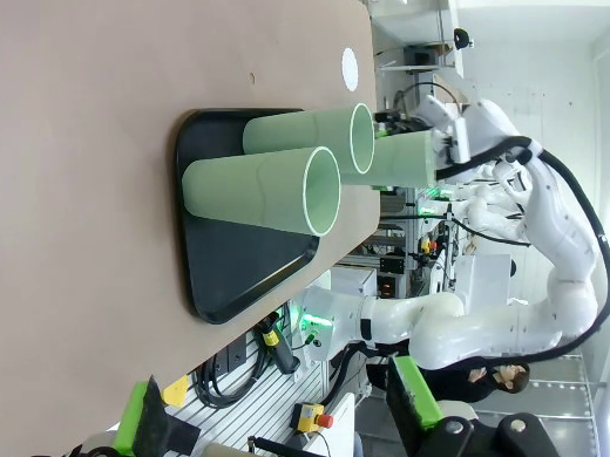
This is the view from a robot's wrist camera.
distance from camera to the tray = 53.6 centimeters
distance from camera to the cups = 40.0 centimeters
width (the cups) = 7.2 centimeters
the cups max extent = 17.1 centimeters
